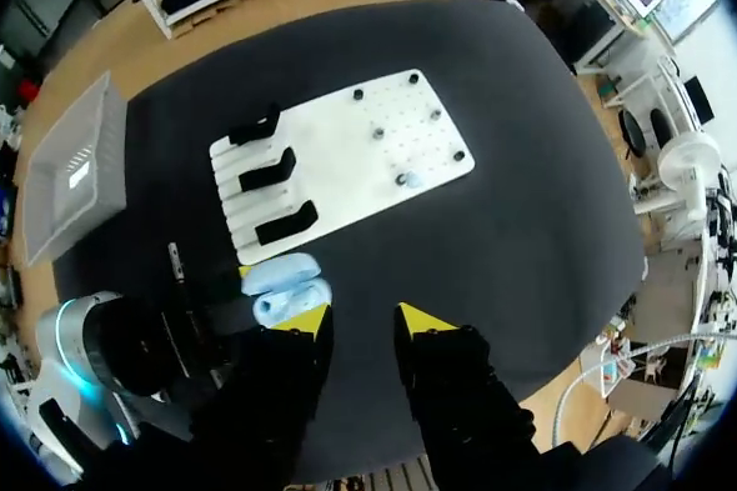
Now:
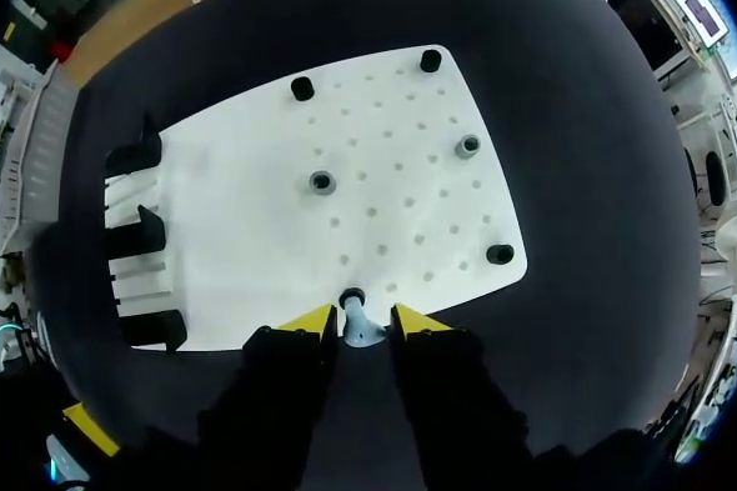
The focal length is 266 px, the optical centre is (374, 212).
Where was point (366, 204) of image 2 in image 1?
[398, 142]
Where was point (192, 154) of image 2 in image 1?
[298, 128]
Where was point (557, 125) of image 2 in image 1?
[480, 100]
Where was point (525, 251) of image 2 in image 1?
[471, 155]
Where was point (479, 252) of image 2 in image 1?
[450, 157]
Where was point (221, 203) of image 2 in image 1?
[325, 149]
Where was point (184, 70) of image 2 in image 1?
[266, 84]
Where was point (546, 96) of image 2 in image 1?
[472, 87]
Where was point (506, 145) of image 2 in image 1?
[454, 113]
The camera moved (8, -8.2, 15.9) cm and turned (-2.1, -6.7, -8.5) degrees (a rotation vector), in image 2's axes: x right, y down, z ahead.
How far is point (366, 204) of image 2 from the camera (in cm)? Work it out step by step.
Match in image 1: (398, 142)
Lens distortion: small
Without the rotation = (398, 142) rotated by (2.1, 6.7, 8.5) degrees = (441, 137)
Shift in x = 441 - 366 = 75 px
Pixels from centre = 441 - 374 = 67 px
Depth = (focal length * move right - pixels from centre * move ahead) / shift = (266 * 8 - 67 * 15.9) / 75 = (2128 - 1065.3) / 75 = 1062.7 / 75 = 14.2 cm
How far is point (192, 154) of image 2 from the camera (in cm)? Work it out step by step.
Match in image 1: (298, 128)
Lens distortion: too large to triangulate
Depth by eye ~ 14.2 cm
